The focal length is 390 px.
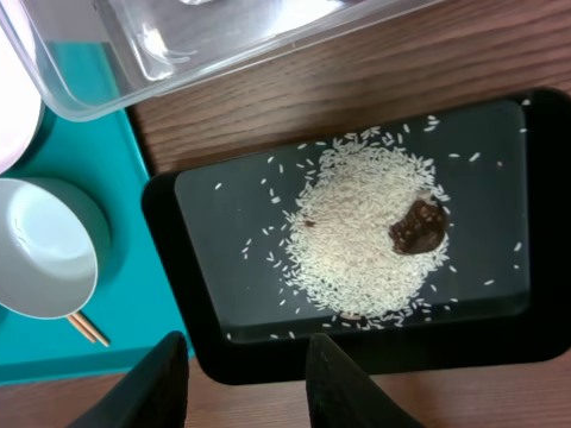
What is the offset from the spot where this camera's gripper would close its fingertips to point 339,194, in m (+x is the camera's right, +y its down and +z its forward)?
(0.049, -0.049, 0.195)

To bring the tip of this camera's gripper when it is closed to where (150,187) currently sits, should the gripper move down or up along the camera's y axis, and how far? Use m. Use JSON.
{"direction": "up", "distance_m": 0.053}

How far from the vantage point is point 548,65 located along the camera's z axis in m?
0.254

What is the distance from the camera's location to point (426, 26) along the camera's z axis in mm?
250

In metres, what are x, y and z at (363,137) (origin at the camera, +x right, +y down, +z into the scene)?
(0.053, -0.053, 0.275)

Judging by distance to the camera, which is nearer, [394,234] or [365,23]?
[365,23]

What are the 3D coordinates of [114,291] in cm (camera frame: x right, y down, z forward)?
(-15.6, 7.1, 33.9)

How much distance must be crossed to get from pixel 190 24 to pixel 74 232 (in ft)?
0.641

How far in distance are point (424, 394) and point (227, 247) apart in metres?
0.220

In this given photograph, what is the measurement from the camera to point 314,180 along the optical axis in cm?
28.8

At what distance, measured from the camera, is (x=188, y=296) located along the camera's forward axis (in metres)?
0.305

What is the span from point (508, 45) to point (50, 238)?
1.220 ft

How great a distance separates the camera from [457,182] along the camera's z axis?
282 mm

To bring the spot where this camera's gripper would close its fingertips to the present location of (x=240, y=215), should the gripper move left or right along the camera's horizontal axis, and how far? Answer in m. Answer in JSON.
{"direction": "left", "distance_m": 0.025}

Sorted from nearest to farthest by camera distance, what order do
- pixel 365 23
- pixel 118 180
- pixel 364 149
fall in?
pixel 365 23 < pixel 364 149 < pixel 118 180

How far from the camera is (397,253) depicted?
0.297 m

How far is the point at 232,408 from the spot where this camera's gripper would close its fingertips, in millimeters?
338

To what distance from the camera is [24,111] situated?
0.901 ft

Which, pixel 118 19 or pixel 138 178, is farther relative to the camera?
pixel 138 178

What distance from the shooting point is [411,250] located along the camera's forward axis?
284 mm

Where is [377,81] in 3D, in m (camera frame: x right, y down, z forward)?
(0.061, -0.088, 0.264)

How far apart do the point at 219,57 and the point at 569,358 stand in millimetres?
357

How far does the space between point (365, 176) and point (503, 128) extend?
0.301ft

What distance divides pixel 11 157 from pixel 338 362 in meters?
0.310

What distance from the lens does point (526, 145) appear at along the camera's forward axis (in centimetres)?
27.0

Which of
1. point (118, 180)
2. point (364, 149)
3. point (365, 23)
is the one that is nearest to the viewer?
point (365, 23)
